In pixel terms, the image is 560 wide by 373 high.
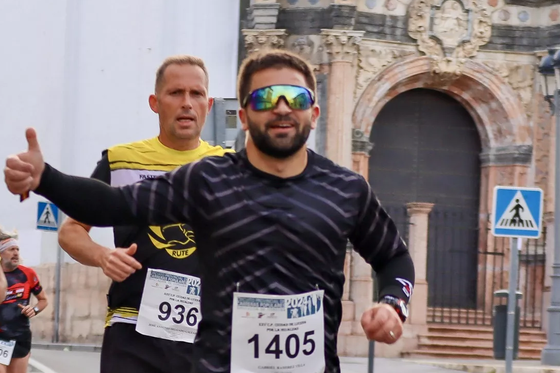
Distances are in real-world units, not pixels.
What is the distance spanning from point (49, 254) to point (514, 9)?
991 cm

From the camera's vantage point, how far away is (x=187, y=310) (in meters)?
6.64

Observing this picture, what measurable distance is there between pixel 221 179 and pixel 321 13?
2828cm

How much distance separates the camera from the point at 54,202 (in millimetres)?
5304

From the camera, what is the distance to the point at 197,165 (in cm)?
548

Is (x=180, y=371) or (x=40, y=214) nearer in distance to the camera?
(x=180, y=371)

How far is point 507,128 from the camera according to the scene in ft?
114

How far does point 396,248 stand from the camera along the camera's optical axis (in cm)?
570

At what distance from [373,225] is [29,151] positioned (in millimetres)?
1094

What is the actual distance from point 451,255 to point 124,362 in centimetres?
2829

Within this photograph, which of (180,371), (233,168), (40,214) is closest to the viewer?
(233,168)

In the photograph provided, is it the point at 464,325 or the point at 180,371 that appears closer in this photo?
the point at 180,371

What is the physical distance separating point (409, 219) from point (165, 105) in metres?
24.7

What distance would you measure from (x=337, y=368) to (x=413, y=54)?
1134 inches

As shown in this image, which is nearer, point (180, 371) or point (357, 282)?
point (180, 371)

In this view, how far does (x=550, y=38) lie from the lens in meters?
34.3

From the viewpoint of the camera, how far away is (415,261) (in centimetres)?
3069

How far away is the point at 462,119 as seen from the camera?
35.3m

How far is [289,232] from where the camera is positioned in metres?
5.32

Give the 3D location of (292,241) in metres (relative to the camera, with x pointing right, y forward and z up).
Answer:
(0.04, 5.32, -0.16)

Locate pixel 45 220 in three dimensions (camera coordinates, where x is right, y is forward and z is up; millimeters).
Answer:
(-3676, 28774, -535)

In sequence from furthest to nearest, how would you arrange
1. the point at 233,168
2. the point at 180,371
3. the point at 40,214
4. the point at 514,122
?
the point at 514,122, the point at 40,214, the point at 180,371, the point at 233,168

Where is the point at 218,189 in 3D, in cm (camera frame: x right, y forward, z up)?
(-18, 538, -1)
